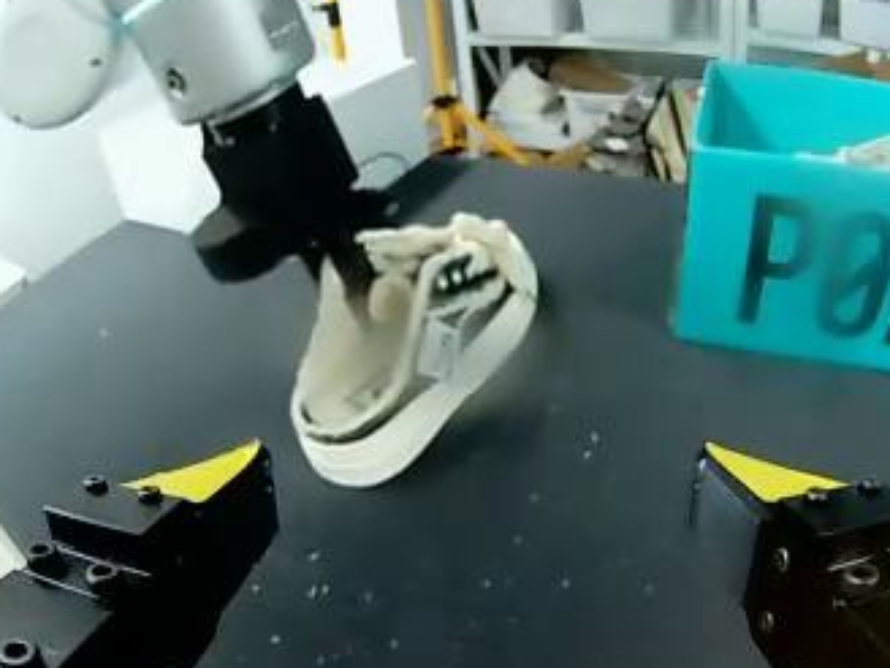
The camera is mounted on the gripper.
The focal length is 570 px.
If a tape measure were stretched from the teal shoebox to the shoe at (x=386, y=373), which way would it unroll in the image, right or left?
left
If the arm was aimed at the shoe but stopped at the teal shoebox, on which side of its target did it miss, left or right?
right
